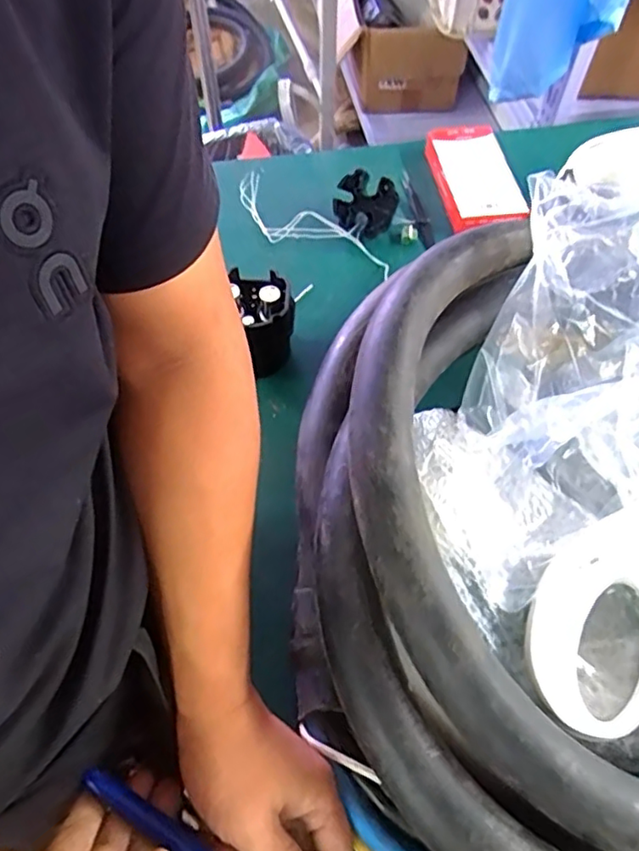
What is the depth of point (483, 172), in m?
0.647
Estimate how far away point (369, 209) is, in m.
0.616
